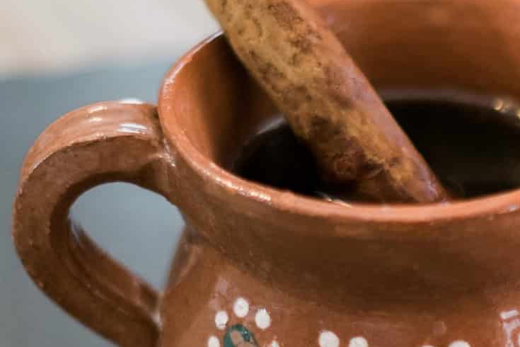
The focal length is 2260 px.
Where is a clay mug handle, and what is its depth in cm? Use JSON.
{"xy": [68, 243], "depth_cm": 39.5}
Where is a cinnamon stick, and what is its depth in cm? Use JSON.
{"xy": [291, 47], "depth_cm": 40.0}
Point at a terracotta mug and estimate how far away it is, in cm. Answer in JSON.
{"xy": [386, 316], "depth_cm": 36.6}
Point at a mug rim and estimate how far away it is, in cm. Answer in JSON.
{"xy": [436, 208], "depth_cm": 35.4}
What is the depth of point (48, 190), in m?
0.38
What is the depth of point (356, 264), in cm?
35.8
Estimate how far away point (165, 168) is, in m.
0.38
